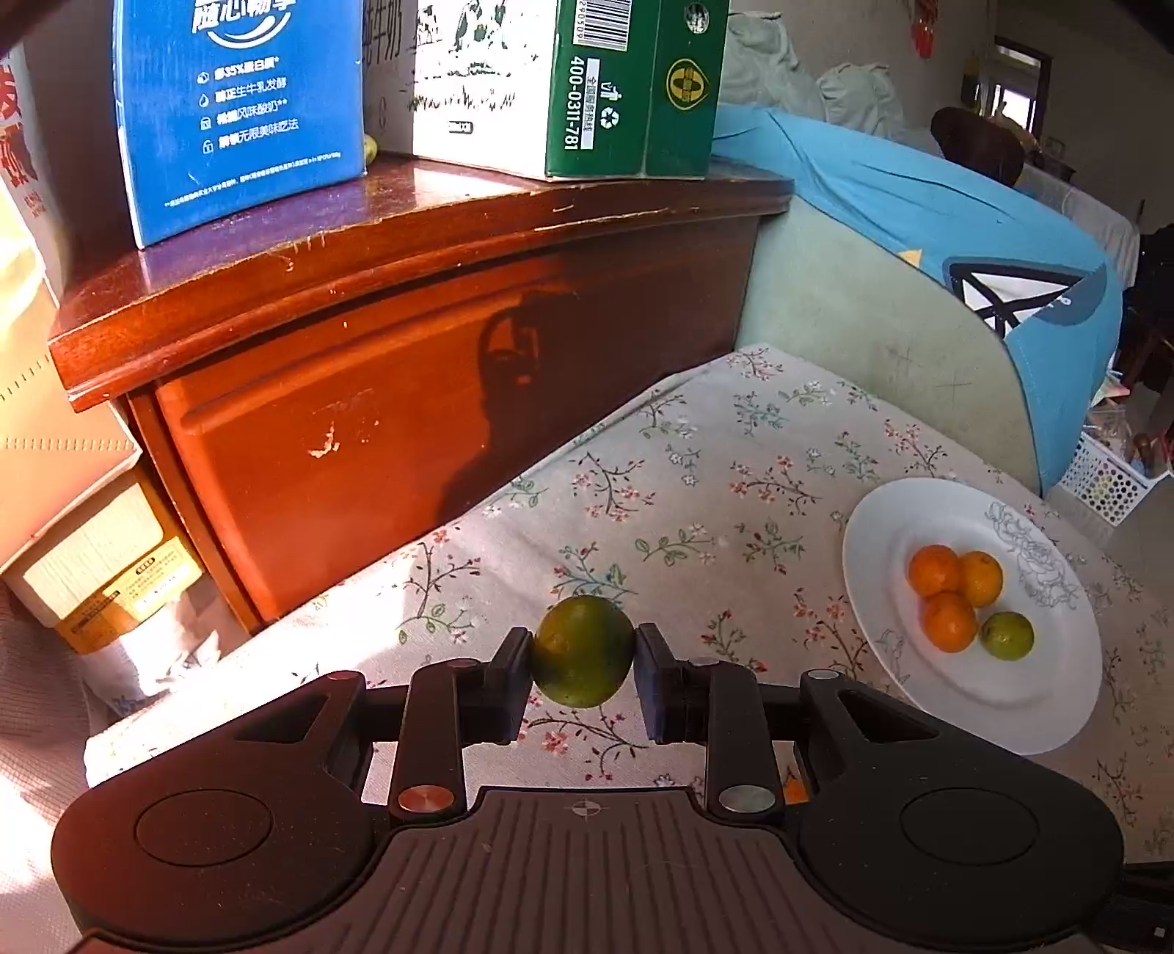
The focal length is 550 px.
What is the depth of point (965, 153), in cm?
126.8
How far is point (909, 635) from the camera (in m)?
0.251
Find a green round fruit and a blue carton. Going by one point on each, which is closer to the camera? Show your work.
Green round fruit: pixel (585, 643), depth ≈ 14.2 cm
Blue carton: pixel (238, 100), depth ≈ 16.6 cm
Depths: 14.2 < 16.6
Closer to the camera: green round fruit
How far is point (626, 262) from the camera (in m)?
0.307
